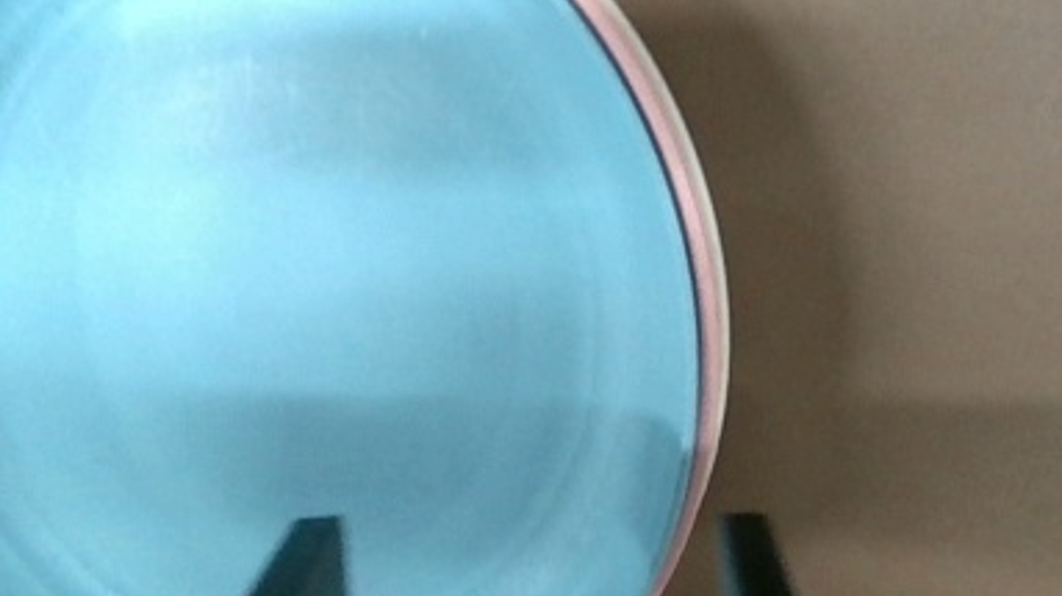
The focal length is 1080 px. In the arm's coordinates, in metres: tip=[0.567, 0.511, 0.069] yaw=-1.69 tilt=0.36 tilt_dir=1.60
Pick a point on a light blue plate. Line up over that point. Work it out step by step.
Light blue plate: at (237, 203)
Going straight down, the gripper lands at: (613, 457)
Error right in the image ≈ -0.082 m
Error up in the image ≈ 0.043 m
Image right, in the arm's axes = (cos(yaw), sin(yaw)) = (cos(-1.69), sin(-1.69)) = (-0.119, -0.993)
Image up, in the arm's axes = (-sin(yaw), cos(yaw)) = (0.993, -0.119)
Move = error right · image right + error up · image up = -0.082 · (-0.119, -0.993) + 0.043 · (0.993, -0.119) = (0.052, 0.076) m
New position = tip + move = (0.567, 0.511) + (0.052, 0.076) = (0.619, 0.587) m
Length of the move = √(0.052² + 0.076²) = 0.092 m
Lined up already (within 0.02 m)? 0.092 ≥ 0.02, so no
